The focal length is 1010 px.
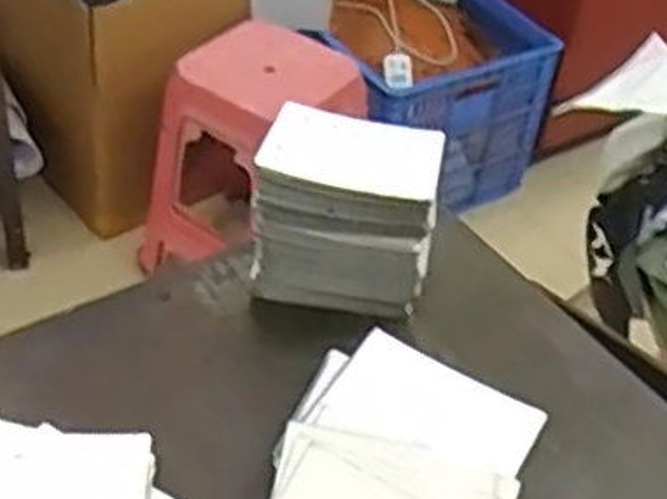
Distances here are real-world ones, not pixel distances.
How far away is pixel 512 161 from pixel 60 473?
1879 mm

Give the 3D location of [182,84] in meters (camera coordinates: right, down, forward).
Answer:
(-0.261, -0.286, 1.753)

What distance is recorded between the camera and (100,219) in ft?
7.201

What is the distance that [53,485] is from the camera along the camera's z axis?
1.719ft

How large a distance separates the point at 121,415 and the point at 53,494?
62 mm

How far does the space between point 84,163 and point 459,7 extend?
2.967 ft

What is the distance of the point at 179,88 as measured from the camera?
1763 mm

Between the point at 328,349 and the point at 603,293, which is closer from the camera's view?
the point at 328,349

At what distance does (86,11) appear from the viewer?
1.791 metres

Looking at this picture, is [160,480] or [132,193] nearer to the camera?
[160,480]

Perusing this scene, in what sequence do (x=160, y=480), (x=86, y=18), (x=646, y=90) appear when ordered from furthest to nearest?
(x=86, y=18) > (x=646, y=90) > (x=160, y=480)

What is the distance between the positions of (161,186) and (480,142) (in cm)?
69.8

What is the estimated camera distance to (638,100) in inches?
49.74

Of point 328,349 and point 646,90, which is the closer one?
point 328,349

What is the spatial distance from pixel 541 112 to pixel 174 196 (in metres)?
0.862

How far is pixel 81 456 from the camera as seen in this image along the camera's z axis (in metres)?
0.540

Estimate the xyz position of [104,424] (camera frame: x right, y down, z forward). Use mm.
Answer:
(-125, 95, 558)

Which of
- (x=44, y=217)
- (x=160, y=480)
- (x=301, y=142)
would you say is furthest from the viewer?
(x=44, y=217)

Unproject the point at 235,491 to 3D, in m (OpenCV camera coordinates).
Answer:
(-0.051, 0.126, 0.536)

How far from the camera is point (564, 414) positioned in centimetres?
59.8

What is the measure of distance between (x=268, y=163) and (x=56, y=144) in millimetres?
1551

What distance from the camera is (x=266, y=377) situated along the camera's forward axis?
1.964ft

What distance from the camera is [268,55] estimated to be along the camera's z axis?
71.13 inches
